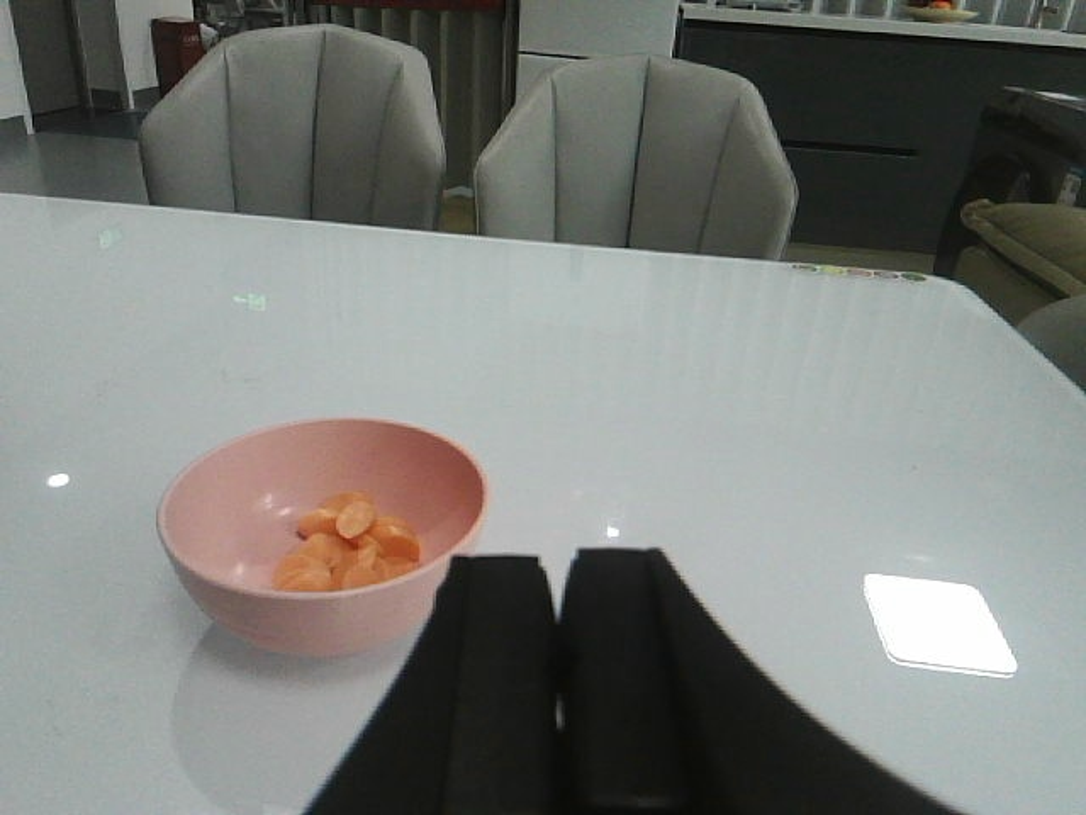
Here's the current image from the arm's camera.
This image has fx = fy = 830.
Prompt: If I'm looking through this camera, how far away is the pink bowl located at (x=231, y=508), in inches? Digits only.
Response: 15.4

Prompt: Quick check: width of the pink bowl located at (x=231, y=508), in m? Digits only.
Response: 0.124

